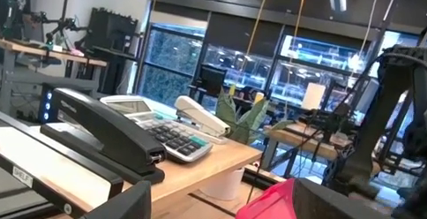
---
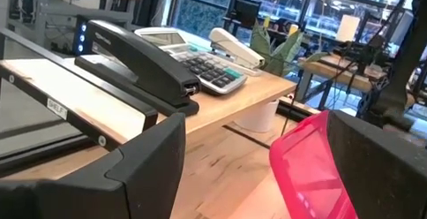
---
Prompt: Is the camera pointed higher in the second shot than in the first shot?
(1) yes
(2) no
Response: (2)

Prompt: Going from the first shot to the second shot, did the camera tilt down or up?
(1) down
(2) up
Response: (1)

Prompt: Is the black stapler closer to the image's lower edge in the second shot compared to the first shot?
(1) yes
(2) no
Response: (2)

